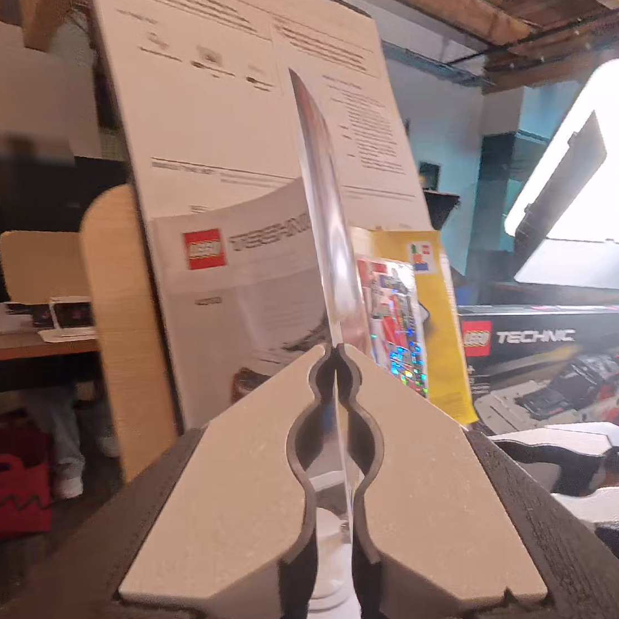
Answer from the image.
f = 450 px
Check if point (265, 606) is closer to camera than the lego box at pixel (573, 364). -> Yes
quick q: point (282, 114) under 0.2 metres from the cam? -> No
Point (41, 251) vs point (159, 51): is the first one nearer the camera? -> No
